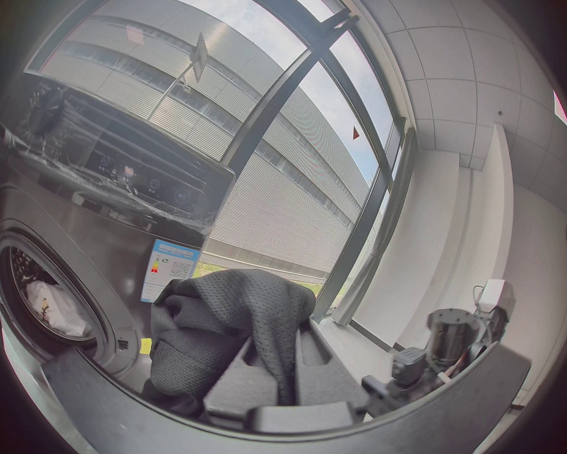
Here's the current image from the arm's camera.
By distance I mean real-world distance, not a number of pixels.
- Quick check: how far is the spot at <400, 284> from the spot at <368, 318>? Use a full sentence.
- The 3D distance between the spot at <400, 284> and the spot at <368, 318> comes to 603 millimeters.
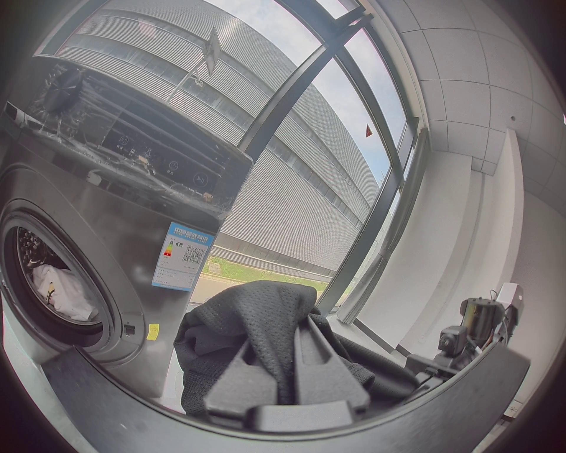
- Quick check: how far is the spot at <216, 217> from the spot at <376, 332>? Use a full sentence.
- The 3D distance between the spot at <216, 217> and the spot at <376, 332> comes to 2316 millimeters.
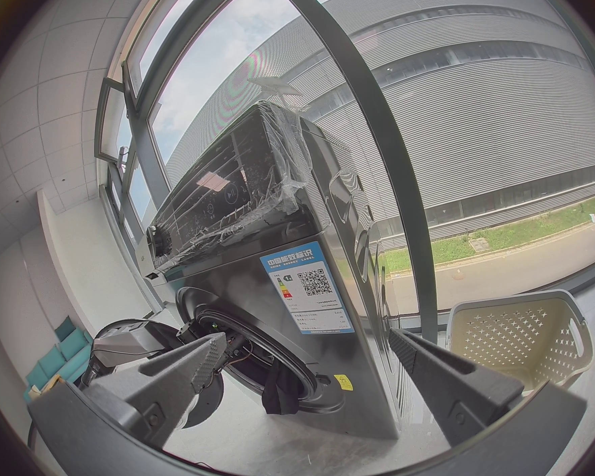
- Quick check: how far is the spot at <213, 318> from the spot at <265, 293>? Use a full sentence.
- The 3D distance between the spot at <213, 318> and the spot at <265, 293> comes to 174 millimeters.
